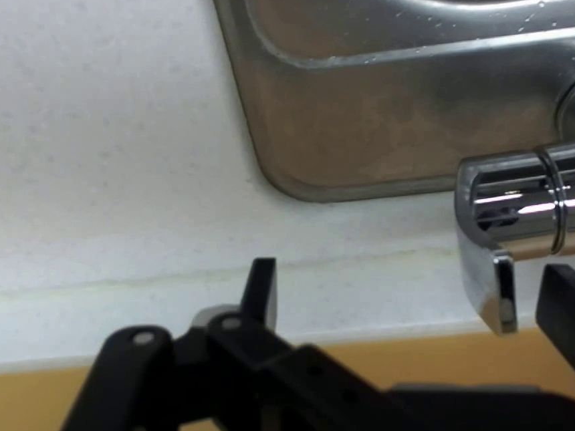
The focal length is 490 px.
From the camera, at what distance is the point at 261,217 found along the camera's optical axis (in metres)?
0.293

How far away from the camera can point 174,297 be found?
12.95 inches

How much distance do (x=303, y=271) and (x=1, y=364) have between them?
19.9 centimetres

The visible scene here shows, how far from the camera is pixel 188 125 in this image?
0.802 ft

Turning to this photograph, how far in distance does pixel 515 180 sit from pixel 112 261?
0.245 m

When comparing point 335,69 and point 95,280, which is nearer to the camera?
point 335,69

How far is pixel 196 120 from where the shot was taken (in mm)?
242

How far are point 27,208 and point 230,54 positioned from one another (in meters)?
0.154

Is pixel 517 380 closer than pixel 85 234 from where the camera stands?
Yes

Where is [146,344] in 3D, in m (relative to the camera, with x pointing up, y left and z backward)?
(-0.027, 0.029, -0.104)

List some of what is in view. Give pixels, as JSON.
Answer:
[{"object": "short flat chrome tap handle", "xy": [481, 276]}]

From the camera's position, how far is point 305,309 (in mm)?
305

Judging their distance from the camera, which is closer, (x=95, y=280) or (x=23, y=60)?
(x=23, y=60)

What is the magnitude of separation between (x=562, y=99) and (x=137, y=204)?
237 millimetres

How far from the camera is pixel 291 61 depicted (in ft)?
0.770

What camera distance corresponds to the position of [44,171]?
267mm

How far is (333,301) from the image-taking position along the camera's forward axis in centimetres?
30.4

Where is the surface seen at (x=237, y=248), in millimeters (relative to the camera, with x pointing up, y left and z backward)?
(-21, 31, -314)
